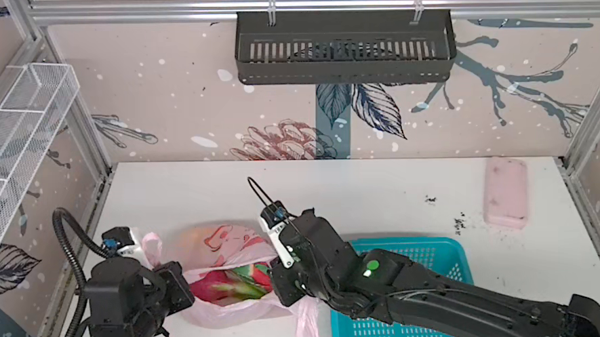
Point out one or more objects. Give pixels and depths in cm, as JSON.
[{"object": "black hanging wire basket", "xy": [271, 50], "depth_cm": 97.3}, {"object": "horizontal aluminium frame bar", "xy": [38, 9], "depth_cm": 95.7}]
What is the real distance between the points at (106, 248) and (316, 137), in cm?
69.6
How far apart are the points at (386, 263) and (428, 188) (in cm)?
63.8
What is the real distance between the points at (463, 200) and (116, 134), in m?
0.868
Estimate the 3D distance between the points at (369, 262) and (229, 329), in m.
0.400
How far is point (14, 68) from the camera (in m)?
0.919
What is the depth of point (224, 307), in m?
0.799
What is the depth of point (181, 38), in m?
1.044
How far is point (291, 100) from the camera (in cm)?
116.8
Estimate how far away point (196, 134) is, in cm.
124.2
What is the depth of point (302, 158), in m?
1.296
